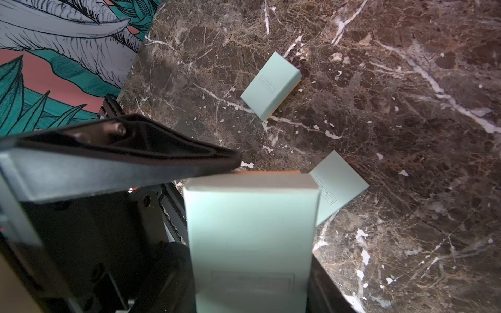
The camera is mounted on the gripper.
To get the mint-green lift-off lid located at 341,184 out of the picture by the longest sideways route, do I slide it left or right?
left

If the centre marker had to be moved to sit on the mint-green lift-off lid located at 341,184, should the marker go left or right?
right

